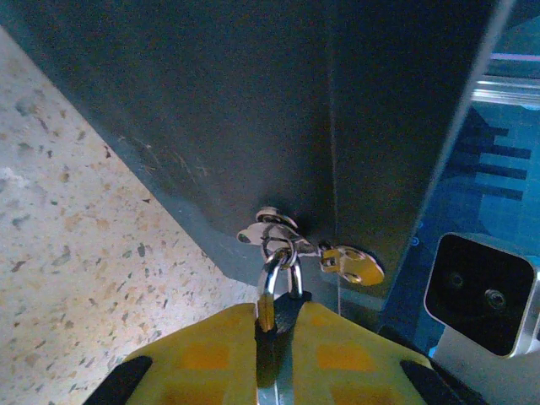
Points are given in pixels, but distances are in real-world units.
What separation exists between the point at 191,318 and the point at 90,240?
0.240ft

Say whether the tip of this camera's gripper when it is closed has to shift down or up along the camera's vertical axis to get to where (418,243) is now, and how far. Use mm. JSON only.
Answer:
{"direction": "down", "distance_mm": 52}

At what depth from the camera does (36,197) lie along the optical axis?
6.9 cm

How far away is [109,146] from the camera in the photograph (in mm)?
83

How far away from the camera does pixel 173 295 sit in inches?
4.96

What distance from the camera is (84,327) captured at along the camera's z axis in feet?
0.292

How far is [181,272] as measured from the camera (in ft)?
0.420

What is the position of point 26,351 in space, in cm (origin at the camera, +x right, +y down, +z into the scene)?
(-5.6, 3.4, 7.5)

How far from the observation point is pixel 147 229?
4.08 inches

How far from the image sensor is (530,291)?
12.8 centimetres

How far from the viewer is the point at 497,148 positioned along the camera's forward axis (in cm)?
67.2

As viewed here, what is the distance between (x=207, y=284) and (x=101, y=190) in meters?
0.079

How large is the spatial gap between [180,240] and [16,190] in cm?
6.2

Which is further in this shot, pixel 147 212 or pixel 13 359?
pixel 147 212

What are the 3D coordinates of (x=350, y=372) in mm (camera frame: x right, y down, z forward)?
(15, 31, 59)

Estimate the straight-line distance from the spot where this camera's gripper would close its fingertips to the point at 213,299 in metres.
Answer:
0.074

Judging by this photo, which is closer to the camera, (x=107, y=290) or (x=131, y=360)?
(x=131, y=360)

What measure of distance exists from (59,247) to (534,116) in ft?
2.796

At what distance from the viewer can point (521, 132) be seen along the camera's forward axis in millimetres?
664

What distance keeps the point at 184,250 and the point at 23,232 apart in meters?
0.062

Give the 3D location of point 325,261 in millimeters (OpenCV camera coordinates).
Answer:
(17, 18, 98)

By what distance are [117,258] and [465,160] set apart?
0.754 meters

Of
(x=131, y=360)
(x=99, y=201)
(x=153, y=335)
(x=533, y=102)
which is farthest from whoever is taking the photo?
(x=533, y=102)

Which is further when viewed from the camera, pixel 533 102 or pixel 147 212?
pixel 533 102

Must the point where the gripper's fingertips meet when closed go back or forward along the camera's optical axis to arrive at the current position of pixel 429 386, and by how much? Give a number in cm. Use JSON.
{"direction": "back", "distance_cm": 3.9}

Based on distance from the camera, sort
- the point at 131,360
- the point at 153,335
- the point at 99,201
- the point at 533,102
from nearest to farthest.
the point at 131,360
the point at 99,201
the point at 153,335
the point at 533,102

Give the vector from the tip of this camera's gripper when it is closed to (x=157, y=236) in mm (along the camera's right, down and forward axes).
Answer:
(-39, -23, 16)
